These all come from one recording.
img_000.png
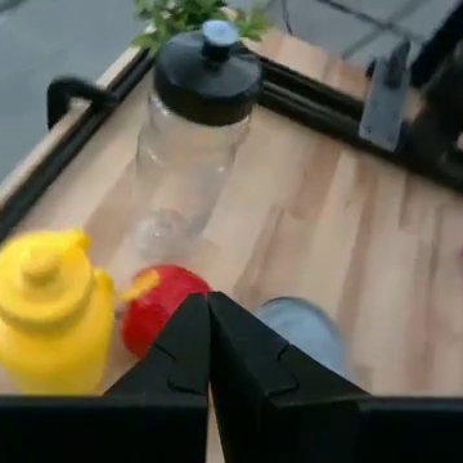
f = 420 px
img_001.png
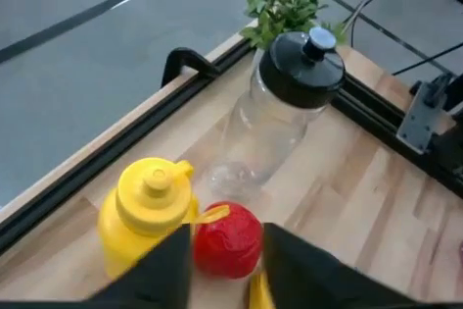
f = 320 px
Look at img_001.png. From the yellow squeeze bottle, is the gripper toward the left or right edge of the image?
right
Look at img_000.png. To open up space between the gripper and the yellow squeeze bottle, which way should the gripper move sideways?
right
